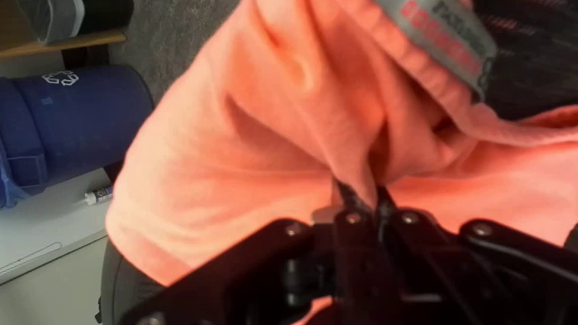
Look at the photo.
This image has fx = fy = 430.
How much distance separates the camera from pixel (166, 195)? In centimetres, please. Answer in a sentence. The camera sees pixel (166, 195) at a depth of 17.3 centimetres.
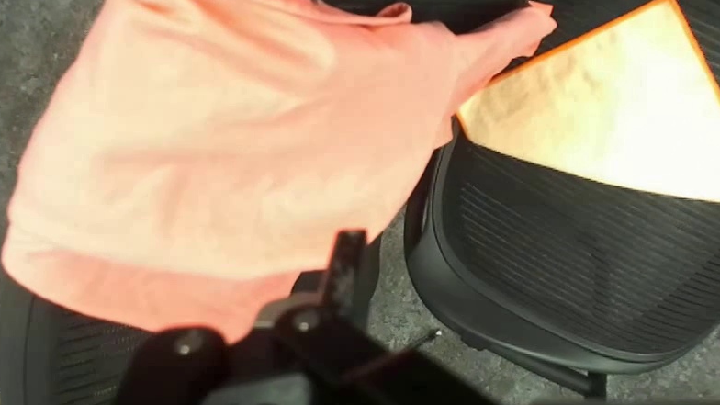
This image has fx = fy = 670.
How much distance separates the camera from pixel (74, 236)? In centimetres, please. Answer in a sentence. The camera sees pixel (74, 236) at a depth of 30.4 centimetres.
